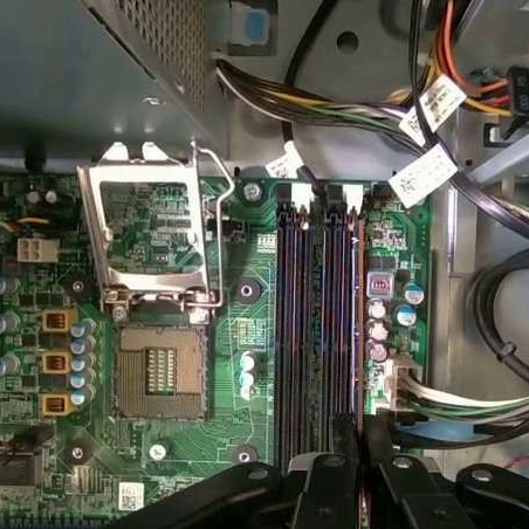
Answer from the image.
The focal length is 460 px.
### Does the open processor socket near (159, 372) measure less than 20 mm from side to side? Write 1 for yes and 0 for no.
0

### The open processor socket near (159, 372) from the green board near (173, 341), distance (millimetres)?
16 mm

